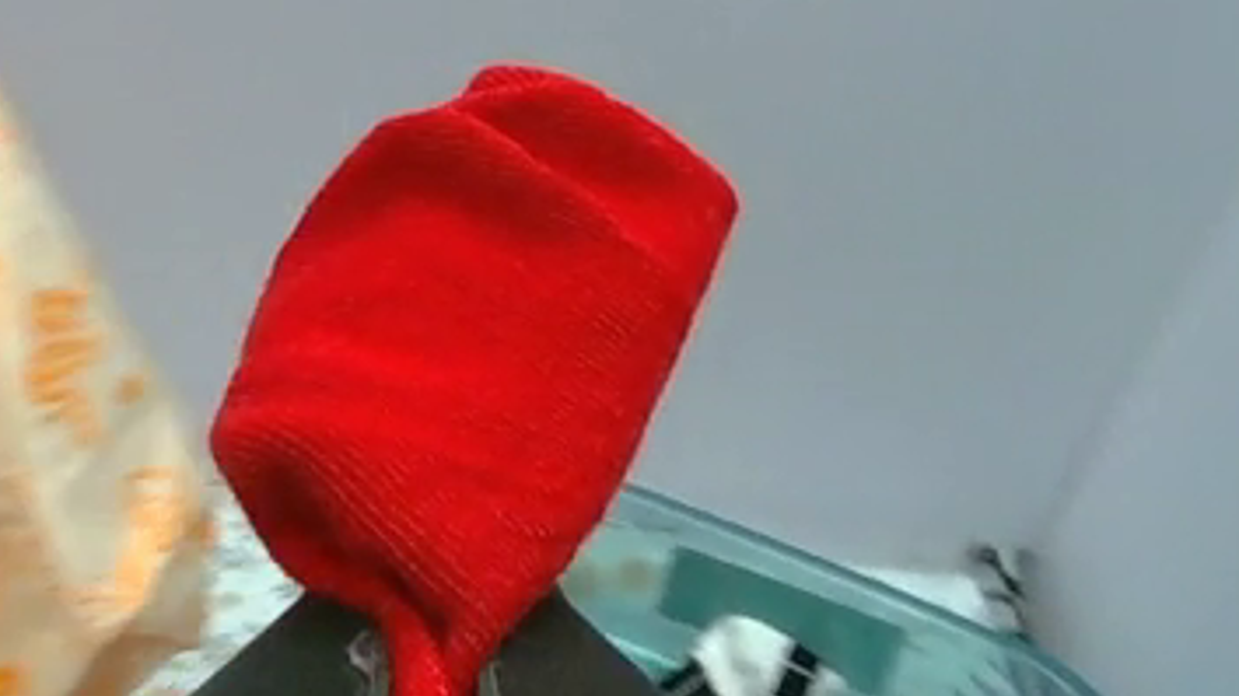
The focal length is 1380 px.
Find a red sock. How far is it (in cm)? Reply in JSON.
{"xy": [470, 361], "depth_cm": 10.4}
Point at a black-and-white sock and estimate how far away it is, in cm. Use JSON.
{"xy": [754, 683], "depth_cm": 70.3}
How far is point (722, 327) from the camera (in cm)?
75.2
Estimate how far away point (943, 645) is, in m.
0.71
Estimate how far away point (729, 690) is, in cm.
70.1
